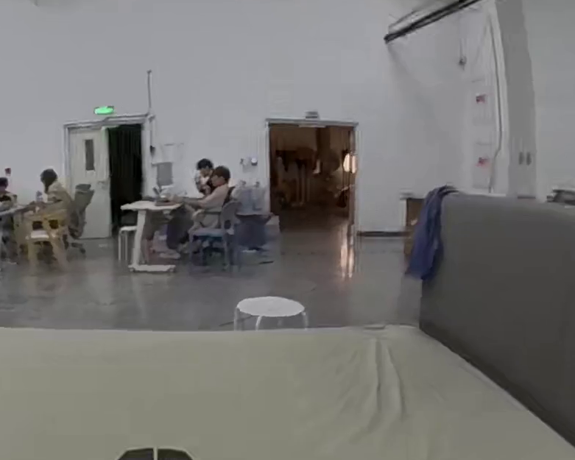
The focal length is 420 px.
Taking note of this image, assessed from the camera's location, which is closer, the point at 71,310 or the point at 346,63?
the point at 71,310

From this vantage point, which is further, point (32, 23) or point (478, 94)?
point (478, 94)

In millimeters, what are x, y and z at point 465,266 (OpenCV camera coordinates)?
(586, 102, 1314)

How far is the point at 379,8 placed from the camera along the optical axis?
747.7 centimetres

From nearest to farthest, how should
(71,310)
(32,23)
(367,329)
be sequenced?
(367,329) → (71,310) → (32,23)

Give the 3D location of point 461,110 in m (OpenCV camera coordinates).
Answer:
(3.638, -2.378, 8.061)

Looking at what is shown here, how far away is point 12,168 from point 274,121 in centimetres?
471.5

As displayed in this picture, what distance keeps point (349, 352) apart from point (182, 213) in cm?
401.6

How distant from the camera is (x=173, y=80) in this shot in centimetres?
674.5

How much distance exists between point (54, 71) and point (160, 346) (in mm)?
6831

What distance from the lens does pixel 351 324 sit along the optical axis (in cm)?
320.8

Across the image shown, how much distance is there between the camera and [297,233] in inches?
299.90

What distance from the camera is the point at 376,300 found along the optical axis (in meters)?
3.91

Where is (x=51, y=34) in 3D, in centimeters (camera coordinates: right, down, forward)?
(-387.1, -363.0, 609.0)

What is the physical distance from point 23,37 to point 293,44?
4.83 meters

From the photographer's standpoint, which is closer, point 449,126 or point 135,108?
point 135,108

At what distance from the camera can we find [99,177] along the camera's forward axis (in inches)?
262.43

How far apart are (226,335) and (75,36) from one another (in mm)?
6976

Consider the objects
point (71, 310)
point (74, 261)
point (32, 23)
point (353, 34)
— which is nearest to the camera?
point (71, 310)

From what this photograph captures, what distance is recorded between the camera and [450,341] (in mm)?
1372

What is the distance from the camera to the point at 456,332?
134.3cm

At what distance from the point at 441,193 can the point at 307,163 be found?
643.7 centimetres

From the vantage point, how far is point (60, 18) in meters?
6.10
